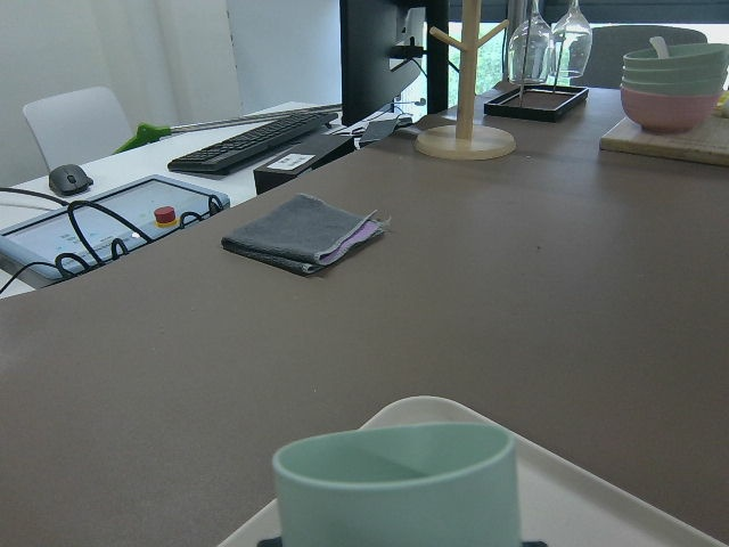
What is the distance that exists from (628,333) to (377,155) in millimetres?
482

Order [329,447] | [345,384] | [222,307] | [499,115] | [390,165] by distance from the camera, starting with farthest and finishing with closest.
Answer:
[499,115] → [390,165] → [222,307] → [345,384] → [329,447]

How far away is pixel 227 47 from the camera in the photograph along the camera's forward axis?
2.324 metres

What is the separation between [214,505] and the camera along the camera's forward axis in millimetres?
271

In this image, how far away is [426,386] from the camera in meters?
0.341

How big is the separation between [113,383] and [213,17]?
2316 mm

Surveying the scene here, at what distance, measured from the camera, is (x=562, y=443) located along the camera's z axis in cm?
29.6

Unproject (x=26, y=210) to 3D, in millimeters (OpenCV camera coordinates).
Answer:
(-613, -120, 957)

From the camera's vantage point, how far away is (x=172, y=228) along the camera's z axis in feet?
2.482

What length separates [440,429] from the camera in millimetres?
198

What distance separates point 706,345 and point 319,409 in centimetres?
26.8

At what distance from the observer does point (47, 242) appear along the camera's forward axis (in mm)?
762

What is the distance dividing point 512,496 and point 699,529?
112mm

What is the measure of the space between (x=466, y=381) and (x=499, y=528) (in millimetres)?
164

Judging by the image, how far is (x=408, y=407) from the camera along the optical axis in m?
0.312

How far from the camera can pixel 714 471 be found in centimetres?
27.5

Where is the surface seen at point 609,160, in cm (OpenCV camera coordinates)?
(32.8, -15.6, 71.0)

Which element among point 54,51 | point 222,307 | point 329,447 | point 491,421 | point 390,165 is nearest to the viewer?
point 329,447

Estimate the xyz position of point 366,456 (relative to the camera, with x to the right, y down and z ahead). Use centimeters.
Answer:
(0.0, 6.3, 18.7)

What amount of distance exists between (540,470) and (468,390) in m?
0.072

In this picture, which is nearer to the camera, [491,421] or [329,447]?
[329,447]

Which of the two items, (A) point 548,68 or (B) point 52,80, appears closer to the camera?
(A) point 548,68

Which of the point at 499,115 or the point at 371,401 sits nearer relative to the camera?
the point at 371,401
